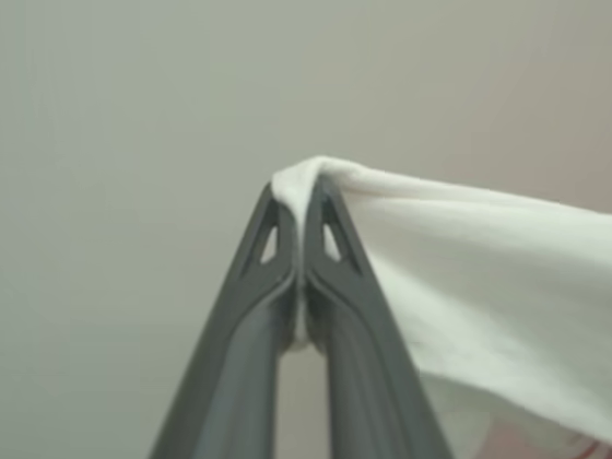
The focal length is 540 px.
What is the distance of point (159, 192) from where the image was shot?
0.870 feet

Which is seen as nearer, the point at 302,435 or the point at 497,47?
the point at 497,47

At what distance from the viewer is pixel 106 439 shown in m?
0.307

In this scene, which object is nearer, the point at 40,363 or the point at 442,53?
the point at 442,53

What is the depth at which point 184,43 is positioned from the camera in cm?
24.3

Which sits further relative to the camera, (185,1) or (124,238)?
(124,238)

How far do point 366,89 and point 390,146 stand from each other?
0.104 ft

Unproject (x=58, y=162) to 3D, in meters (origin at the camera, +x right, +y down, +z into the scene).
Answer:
(-0.122, -0.033, 0.256)

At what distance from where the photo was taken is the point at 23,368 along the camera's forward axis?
28.9 cm

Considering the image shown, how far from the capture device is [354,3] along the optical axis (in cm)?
24.4

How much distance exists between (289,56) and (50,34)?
0.113m

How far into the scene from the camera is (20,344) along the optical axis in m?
0.285

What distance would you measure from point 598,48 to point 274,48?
6.34 inches

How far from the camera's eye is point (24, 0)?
230mm

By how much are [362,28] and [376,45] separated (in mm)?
11

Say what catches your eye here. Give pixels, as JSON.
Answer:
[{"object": "white sleeve", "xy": [564, 297]}]

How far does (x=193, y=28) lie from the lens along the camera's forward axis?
0.791 feet

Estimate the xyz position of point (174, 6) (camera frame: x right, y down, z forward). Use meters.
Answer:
(-0.061, -0.104, 0.237)
